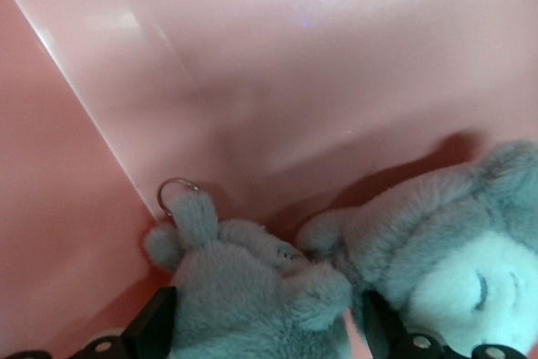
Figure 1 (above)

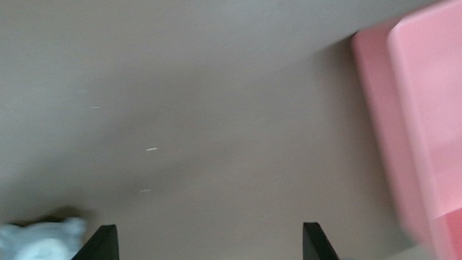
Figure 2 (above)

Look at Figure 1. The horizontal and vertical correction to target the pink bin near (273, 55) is 0.2 centimeters right and 10.7 centimeters up.
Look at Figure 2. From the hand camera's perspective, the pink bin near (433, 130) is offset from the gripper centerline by 0.8 centimeters up.
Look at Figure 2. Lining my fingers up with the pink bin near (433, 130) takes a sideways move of 29.0 centimeters right.
